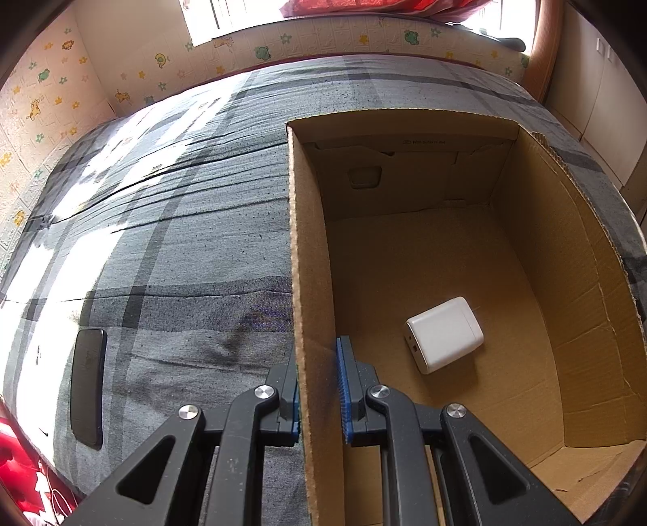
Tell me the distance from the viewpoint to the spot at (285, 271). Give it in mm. 229 millimetres.
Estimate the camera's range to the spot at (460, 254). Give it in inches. 8.3 inches.
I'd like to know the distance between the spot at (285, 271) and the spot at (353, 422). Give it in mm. 173 millimetres.
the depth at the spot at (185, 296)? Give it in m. 0.231 metres.
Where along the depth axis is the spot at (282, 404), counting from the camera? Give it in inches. 3.0 inches.
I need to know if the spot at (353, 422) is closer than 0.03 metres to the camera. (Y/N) N.
